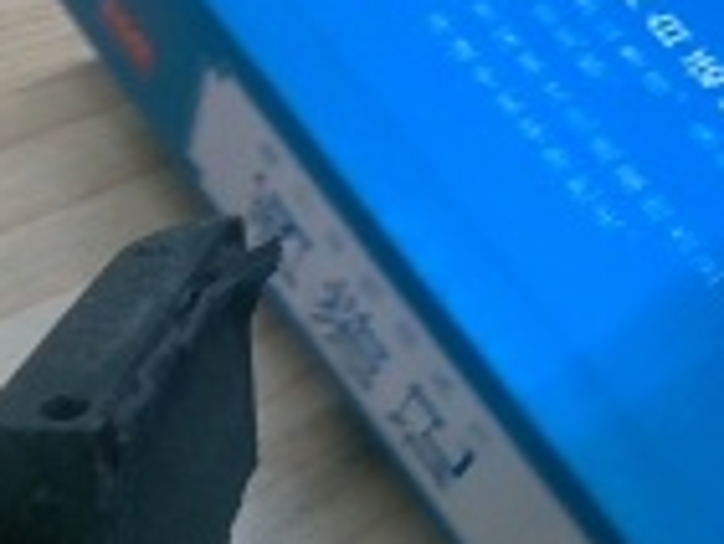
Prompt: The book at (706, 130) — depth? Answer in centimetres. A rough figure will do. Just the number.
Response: 12

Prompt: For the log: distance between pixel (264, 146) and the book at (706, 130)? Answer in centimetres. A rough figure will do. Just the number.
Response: 5

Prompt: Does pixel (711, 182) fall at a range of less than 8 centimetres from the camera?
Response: no

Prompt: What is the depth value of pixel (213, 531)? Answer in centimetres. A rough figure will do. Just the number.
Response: 9

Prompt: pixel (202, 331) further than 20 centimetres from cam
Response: no

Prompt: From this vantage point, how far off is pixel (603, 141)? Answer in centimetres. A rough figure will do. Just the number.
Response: 12

